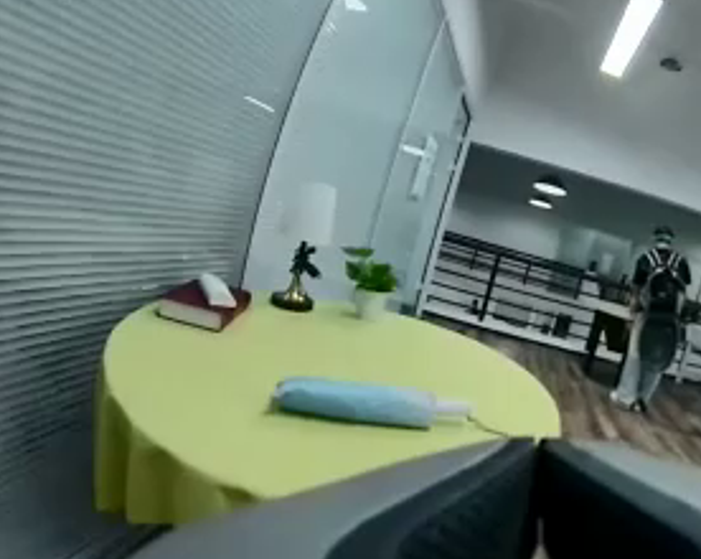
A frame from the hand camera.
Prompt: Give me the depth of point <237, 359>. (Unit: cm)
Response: 83.7

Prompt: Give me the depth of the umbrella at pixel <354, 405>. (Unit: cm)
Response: 66.2

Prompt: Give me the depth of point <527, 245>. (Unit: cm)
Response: 438.1

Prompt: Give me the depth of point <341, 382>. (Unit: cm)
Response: 69.1

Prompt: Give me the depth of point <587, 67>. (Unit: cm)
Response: 343.6

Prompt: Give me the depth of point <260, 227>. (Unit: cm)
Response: 140.3

